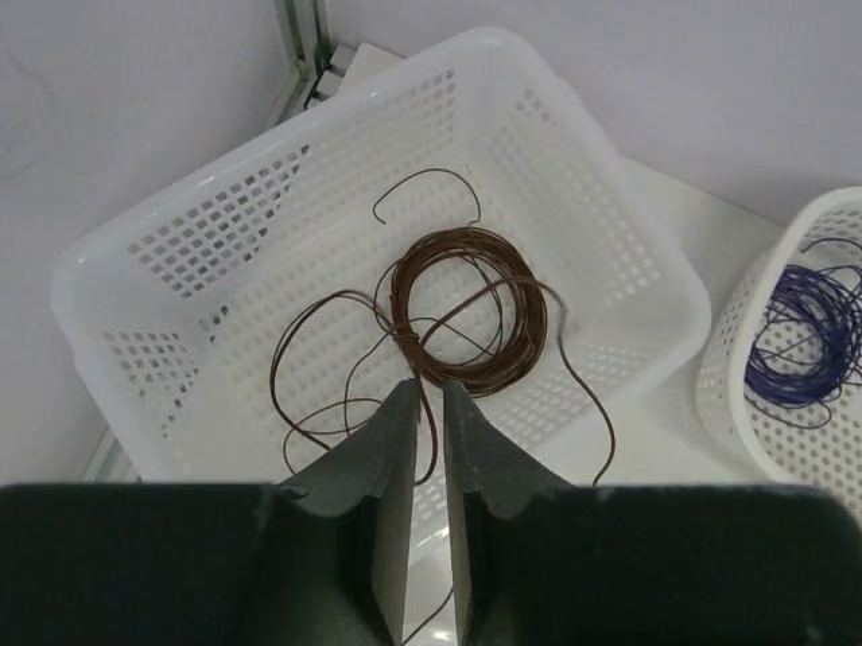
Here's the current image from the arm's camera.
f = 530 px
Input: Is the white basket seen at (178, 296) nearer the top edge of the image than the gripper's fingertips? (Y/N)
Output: Y.
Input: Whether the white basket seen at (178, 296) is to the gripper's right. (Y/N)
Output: N.
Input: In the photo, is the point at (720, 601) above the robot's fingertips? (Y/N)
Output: N.
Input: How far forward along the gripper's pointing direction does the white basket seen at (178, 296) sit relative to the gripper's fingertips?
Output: 0.182 m.
